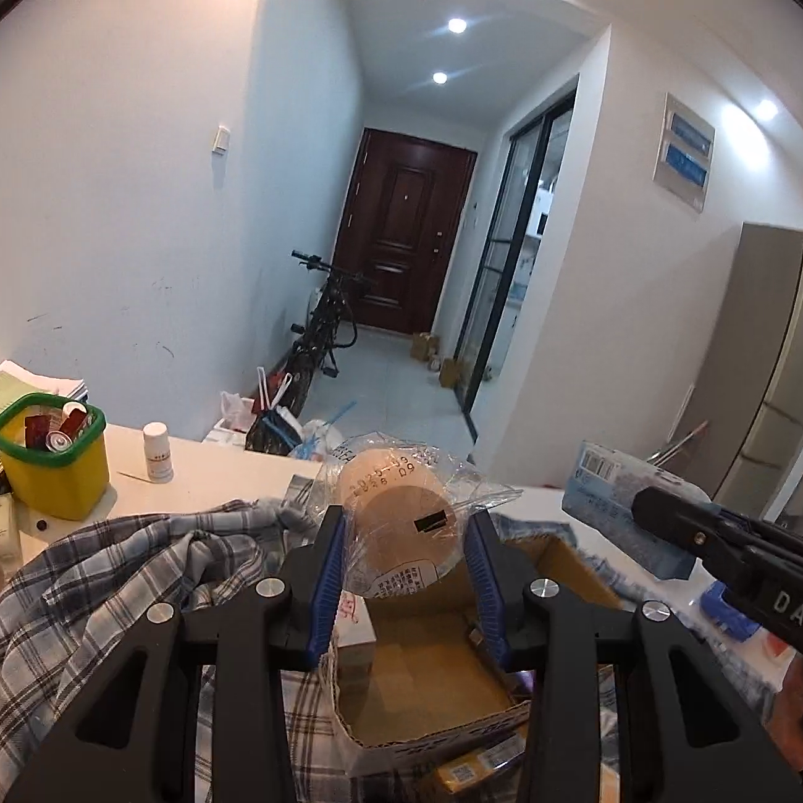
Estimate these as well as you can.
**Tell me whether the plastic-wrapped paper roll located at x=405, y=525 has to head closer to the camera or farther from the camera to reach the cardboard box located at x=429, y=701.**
farther

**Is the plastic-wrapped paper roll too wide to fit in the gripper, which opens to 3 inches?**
nope

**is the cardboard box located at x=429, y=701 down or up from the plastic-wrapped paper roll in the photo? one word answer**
down

